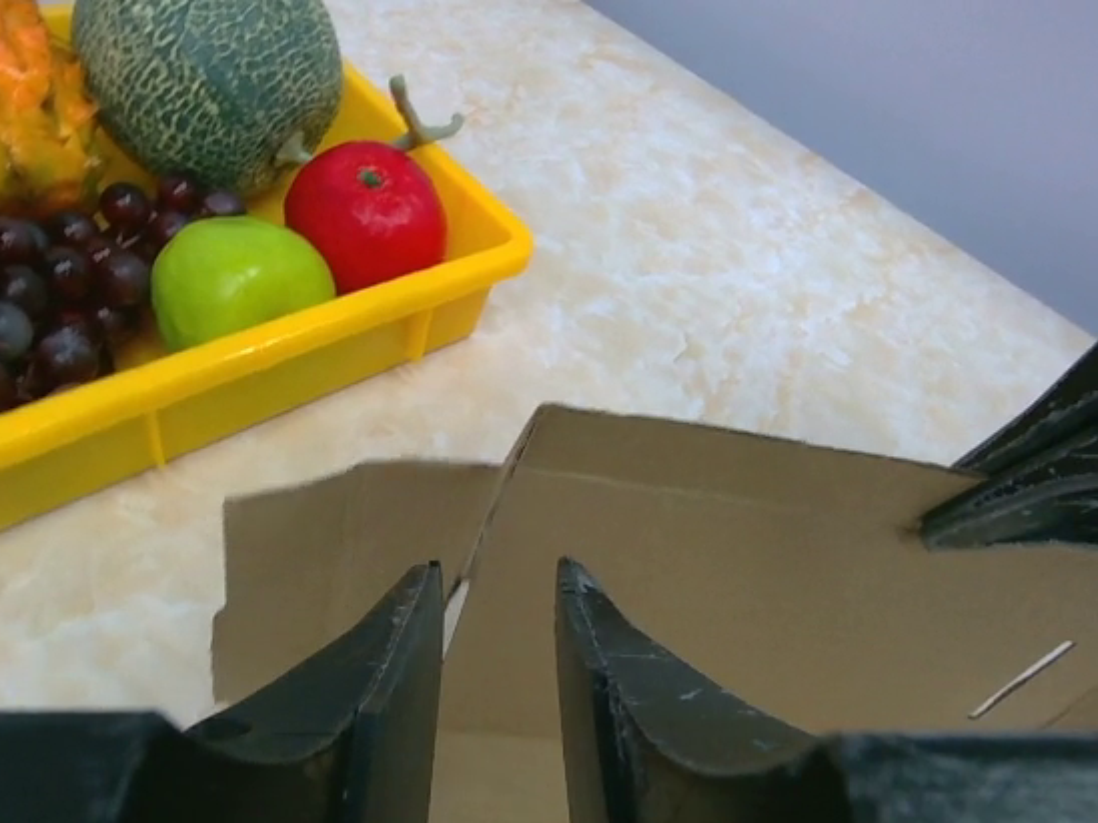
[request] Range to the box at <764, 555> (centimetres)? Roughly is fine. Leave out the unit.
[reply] 20
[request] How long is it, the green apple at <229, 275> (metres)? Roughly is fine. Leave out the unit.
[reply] 0.07
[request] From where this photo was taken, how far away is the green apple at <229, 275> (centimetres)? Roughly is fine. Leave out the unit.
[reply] 30
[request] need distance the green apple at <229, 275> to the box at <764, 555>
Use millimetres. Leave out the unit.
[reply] 218
